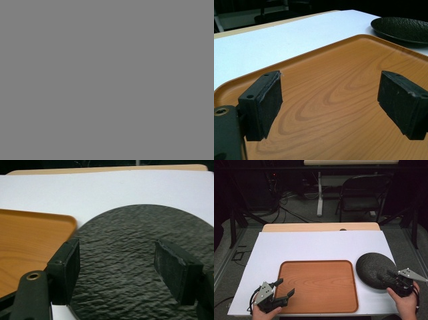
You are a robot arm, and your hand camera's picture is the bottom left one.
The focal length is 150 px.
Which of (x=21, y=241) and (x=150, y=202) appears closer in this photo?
(x=21, y=241)

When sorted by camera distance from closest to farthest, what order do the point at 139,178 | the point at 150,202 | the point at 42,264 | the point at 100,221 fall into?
the point at 42,264 → the point at 100,221 → the point at 150,202 → the point at 139,178

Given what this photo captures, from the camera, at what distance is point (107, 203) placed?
314mm

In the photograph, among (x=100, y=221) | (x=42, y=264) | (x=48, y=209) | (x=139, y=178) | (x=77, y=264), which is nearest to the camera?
(x=77, y=264)

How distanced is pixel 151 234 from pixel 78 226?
13.4 cm

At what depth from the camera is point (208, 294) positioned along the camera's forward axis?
0.057 meters

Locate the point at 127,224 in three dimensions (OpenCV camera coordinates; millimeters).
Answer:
(33, -25, 239)

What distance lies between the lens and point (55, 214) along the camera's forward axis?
0.294 m

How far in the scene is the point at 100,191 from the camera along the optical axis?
1.177 feet

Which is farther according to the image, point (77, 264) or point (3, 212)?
point (3, 212)

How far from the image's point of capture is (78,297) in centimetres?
16.5

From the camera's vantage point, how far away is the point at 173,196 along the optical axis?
11.67 inches

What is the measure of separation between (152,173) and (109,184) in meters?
0.120

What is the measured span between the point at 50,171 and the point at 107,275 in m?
0.552

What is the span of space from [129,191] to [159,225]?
14.3cm

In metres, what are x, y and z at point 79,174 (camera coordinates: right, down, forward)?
(-0.088, -0.206, 0.457)

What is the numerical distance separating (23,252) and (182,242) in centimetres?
24.8

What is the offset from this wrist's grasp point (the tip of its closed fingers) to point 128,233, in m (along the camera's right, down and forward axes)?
(0.026, -0.016, 0.116)

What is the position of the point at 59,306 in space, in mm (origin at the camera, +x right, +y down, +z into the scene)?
(-57, 80, 172)

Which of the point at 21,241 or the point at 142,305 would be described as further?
the point at 21,241

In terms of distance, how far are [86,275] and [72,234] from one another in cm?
8.6

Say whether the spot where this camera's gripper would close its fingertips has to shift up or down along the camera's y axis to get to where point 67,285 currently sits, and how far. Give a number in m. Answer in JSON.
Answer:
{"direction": "down", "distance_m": 0.017}

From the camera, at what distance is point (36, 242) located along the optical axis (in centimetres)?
25.5

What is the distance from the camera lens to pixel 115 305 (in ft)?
0.510

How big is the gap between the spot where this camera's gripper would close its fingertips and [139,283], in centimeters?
8.0

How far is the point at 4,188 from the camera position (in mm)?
483

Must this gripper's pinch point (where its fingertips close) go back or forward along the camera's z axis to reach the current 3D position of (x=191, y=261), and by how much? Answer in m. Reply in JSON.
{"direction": "back", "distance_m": 0.045}
